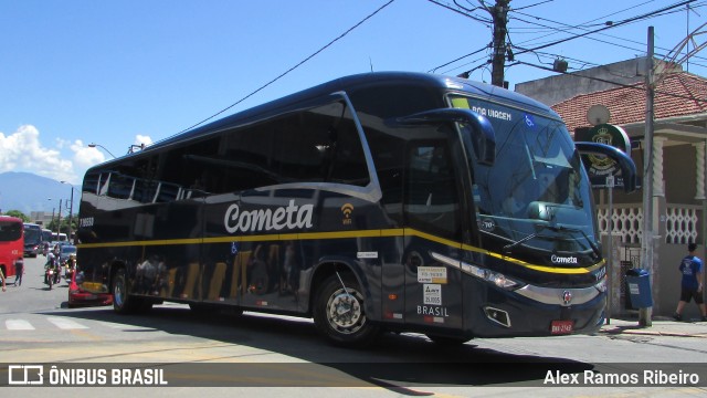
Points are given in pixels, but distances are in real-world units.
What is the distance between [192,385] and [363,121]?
3.97 meters

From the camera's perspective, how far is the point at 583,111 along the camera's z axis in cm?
2286

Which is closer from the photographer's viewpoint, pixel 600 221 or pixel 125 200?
pixel 125 200

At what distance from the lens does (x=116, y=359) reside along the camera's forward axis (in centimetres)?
820

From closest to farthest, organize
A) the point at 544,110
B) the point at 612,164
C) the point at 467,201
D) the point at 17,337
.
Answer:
the point at 467,201 < the point at 544,110 < the point at 17,337 < the point at 612,164

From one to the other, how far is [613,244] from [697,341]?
403 cm

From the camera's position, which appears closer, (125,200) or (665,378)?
(665,378)

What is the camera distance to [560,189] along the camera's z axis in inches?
316

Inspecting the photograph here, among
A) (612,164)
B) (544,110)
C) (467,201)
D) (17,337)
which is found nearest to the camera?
(467,201)

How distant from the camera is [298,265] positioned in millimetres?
9438

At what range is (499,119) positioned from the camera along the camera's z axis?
8.02 metres

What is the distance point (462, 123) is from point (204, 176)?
20.7 feet

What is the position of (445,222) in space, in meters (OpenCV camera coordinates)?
(1.07, 0.28, 7.45)

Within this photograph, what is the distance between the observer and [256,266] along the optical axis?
1034cm

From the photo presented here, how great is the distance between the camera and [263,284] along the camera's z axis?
10.1 m

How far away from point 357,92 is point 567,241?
337 cm

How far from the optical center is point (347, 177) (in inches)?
345

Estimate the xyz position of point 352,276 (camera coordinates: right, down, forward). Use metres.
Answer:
(-0.01, 1.05, 8.69)

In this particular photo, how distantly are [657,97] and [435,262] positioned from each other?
16.2 m

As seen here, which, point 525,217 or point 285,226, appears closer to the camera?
point 525,217

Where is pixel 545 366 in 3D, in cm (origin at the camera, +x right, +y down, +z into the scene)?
(249, 218, 836)

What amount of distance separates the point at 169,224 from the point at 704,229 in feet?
47.4

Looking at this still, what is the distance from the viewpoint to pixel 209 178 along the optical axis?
1202cm
